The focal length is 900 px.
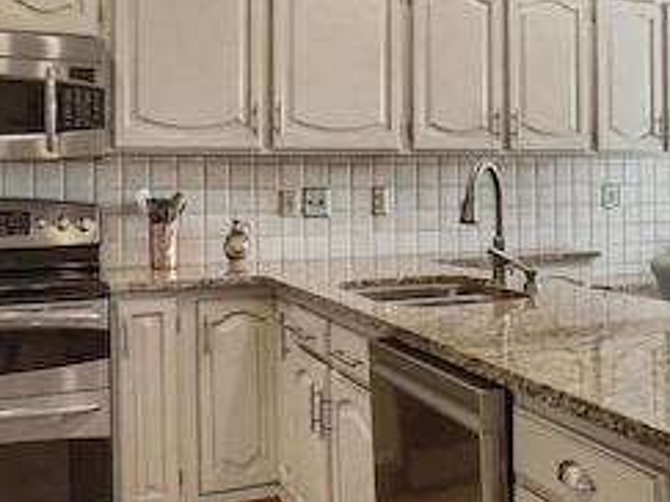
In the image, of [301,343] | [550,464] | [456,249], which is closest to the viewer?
[550,464]

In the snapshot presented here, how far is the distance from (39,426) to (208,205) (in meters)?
1.08

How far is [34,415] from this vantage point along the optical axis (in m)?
3.19

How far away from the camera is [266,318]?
3.43 metres

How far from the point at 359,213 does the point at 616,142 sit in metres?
1.23

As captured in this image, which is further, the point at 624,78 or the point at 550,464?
the point at 624,78

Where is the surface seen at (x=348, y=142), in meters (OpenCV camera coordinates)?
(0.07, -0.44, 3.71)

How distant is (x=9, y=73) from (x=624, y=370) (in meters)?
2.57

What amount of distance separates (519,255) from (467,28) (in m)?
1.06

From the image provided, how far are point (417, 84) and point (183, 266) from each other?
1173 millimetres

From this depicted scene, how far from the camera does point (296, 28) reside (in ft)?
11.9

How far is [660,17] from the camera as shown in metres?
4.09

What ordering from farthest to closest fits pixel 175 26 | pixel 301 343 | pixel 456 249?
pixel 456 249 > pixel 175 26 > pixel 301 343

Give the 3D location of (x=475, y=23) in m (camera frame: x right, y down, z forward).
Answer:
(0.60, -0.99, 3.83)

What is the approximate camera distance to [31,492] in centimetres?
321

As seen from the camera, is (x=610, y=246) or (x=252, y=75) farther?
(x=610, y=246)

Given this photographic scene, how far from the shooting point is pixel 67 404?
3.23 meters

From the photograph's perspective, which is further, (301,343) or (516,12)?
(516,12)

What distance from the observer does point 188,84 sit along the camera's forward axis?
11.7ft

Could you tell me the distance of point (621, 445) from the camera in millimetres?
1227

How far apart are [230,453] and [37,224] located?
1060 mm

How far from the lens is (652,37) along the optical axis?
409 centimetres

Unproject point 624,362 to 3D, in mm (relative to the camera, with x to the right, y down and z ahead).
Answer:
(500, 196, 1515)
